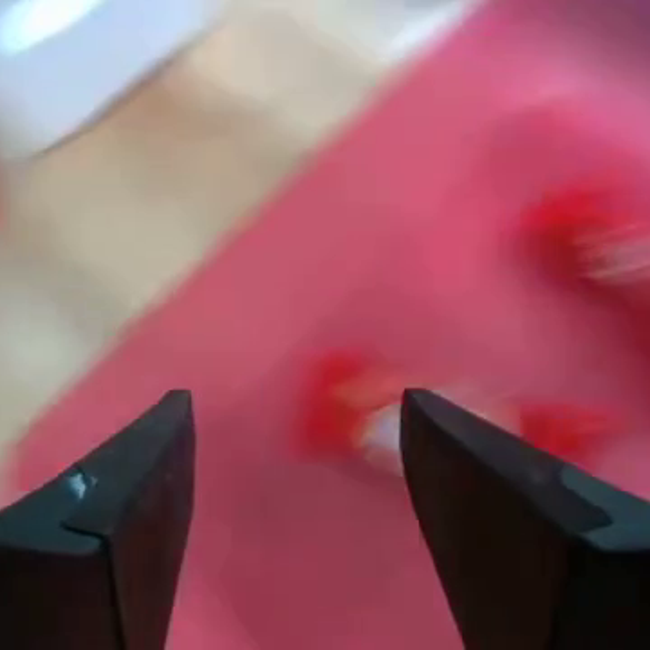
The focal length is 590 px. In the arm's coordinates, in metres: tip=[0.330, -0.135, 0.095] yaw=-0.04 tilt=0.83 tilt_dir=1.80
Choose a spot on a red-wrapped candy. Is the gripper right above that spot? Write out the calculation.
Red-wrapped candy: pixel (360, 407)
Spot straight below the gripper: (372, 495)
Offset right in the picture ~ -0.001 m
Offset up in the picture ~ 0.028 m
Picture right, in the arm's axes = (cos(yaw), sin(yaw)) = (cos(-0.04), sin(-0.04)) = (0.999, -0.040)
Picture up, in the arm's axes = (-sin(yaw), cos(yaw)) = (0.040, 0.999)
Move = offset right * picture right + offset up * picture up = -0.001 * (0.999, -0.040) + 0.028 * (0.040, 0.999) = (0.000, 0.028) m
Target = tip + move = (0.330, -0.135) + (0.000, 0.028) = (0.330, -0.107) m
Distance to move = sqrt(0.000**2 + 0.028**2) = 0.028 m
Lined up (within 0.02 m)? 0.028 >= 0.02, so no
